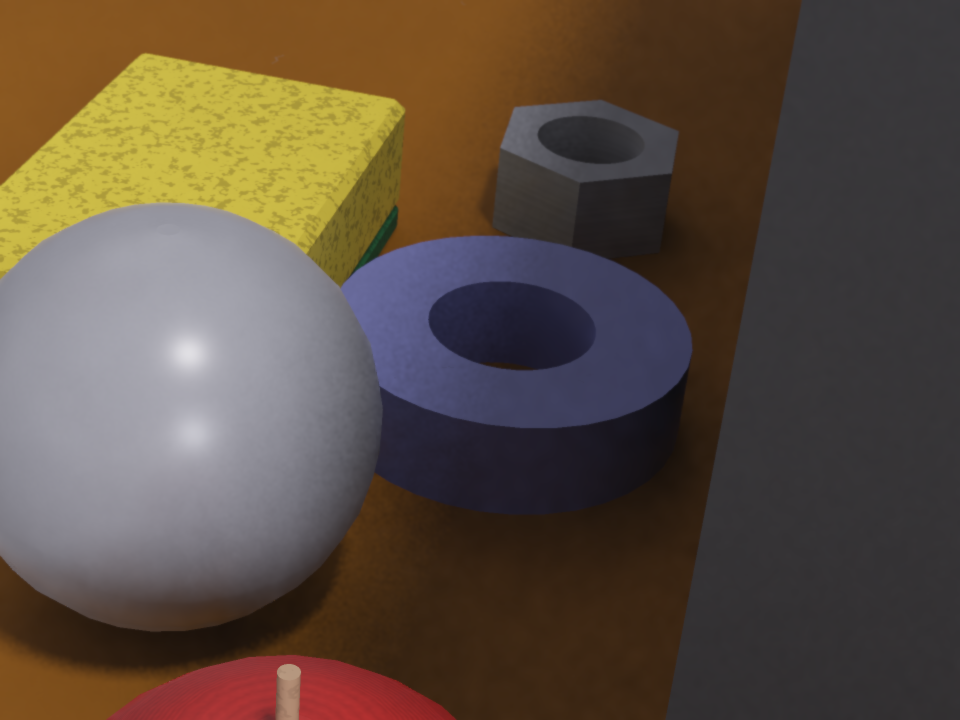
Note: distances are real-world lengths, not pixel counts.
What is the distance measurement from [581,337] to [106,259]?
0.12 metres

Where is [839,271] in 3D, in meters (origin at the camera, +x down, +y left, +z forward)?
(-0.007, -0.030, 0.154)

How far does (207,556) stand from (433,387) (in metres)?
0.07

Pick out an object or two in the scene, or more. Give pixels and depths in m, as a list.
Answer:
- nut (582, 191): 0.399 m

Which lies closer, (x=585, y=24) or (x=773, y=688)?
(x=773, y=688)

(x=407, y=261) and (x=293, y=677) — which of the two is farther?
(x=407, y=261)

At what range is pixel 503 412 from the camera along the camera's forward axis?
1.060 feet

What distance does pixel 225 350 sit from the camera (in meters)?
0.26

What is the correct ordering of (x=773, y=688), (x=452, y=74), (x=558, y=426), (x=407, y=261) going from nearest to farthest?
(x=773, y=688)
(x=558, y=426)
(x=407, y=261)
(x=452, y=74)

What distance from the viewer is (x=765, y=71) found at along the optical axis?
0.51m

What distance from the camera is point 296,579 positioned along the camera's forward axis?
28.1cm

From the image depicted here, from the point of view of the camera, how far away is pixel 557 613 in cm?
30.8

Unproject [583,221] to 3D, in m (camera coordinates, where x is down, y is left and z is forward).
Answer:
(-0.030, -0.023, 0.403)

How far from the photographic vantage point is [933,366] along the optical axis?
0.16m

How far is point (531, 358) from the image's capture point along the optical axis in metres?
0.37

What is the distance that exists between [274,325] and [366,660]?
0.06 m

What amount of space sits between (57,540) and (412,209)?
17.8cm

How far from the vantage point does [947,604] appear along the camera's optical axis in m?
0.17
